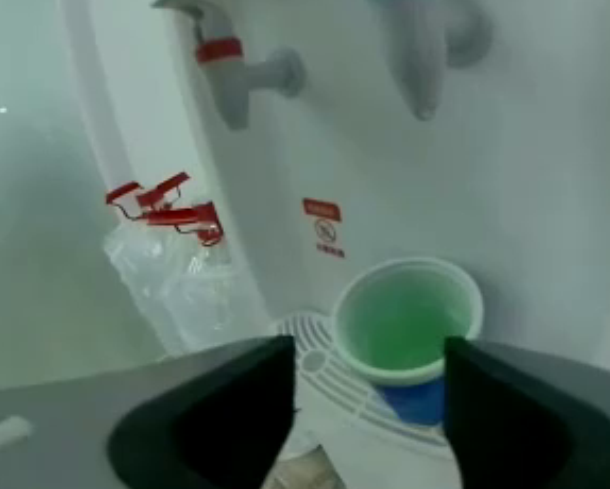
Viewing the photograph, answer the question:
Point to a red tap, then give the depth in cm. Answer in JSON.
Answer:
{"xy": [243, 73], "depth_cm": 15.3}

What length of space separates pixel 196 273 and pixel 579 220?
0.476 m

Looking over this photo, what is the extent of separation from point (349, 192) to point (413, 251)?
5.3cm

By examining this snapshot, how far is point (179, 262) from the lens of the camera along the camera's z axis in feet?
1.726

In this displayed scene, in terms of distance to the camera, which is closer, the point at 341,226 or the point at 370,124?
the point at 370,124

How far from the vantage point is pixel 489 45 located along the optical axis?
94 mm

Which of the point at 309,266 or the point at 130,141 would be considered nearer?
the point at 309,266

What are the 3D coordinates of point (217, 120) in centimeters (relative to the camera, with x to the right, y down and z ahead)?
(-6.5, -8.7, 22.0)

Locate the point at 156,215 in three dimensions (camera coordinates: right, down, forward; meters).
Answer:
(-0.209, -0.035, 0.445)

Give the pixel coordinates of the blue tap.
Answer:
(407, 18)

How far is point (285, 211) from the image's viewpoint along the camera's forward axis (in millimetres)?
249

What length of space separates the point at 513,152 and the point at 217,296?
434 mm

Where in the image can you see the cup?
(407,330)

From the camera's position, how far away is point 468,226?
14.5 centimetres

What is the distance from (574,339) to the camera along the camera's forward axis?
130 mm

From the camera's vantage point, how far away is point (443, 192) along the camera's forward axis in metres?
0.146

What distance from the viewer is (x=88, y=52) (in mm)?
673

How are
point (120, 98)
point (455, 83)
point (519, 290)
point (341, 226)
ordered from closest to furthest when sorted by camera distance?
point (455, 83), point (519, 290), point (341, 226), point (120, 98)

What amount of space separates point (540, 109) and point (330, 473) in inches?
28.61

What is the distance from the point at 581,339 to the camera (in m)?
0.128
